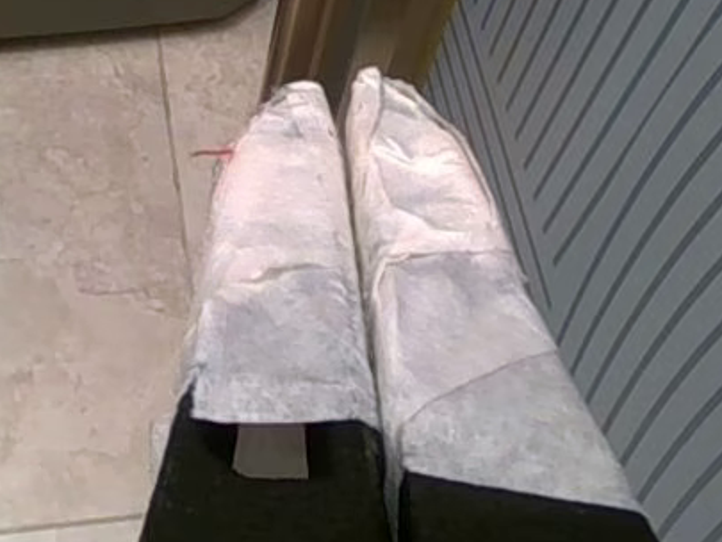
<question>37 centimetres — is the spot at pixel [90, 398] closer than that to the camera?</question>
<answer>No</answer>
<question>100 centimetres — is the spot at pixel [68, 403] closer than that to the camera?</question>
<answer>Yes</answer>
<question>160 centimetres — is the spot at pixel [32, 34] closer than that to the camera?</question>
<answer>Yes</answer>
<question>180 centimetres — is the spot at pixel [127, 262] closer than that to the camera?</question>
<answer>Yes</answer>
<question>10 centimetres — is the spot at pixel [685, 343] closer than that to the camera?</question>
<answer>No</answer>
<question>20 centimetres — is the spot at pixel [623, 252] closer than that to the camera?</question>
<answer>No</answer>
